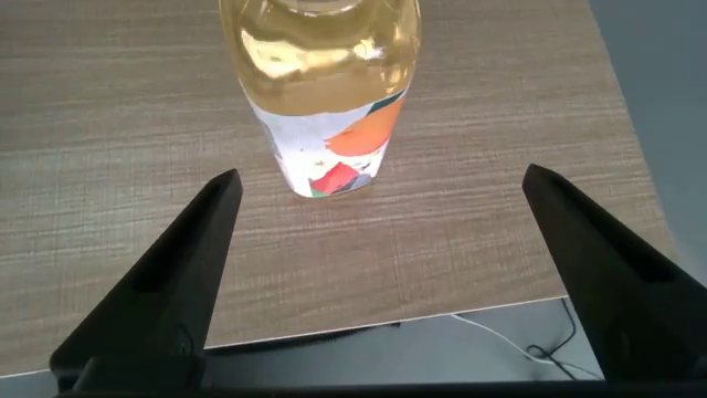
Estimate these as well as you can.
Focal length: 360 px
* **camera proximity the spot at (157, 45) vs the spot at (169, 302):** spot at (169, 302)
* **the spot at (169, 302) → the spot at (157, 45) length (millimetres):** 259
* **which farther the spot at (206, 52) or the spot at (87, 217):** spot at (206, 52)
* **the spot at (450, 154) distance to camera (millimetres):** 266
